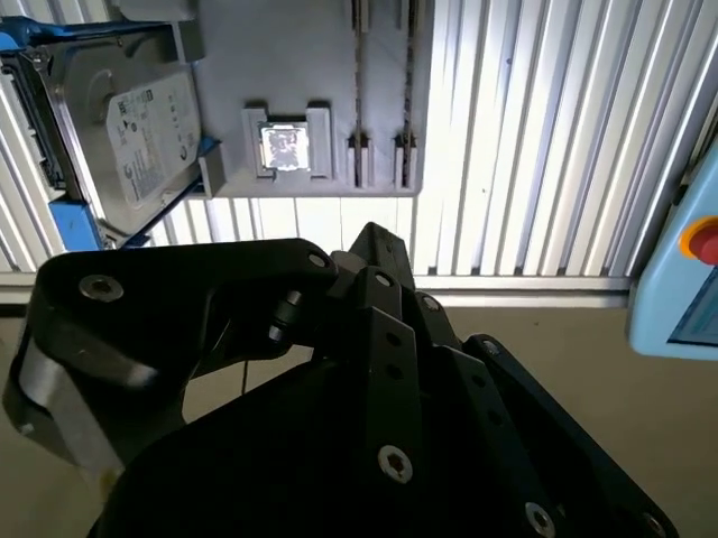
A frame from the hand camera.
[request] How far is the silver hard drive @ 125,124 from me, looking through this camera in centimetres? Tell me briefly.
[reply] Maybe 23.6 cm.
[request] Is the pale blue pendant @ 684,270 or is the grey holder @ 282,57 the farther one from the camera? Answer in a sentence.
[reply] The pale blue pendant is farther.
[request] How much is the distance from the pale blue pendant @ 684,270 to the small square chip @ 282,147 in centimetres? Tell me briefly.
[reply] roughly 33.8 cm
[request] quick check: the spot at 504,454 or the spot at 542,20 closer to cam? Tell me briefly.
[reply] The spot at 504,454, it seems.
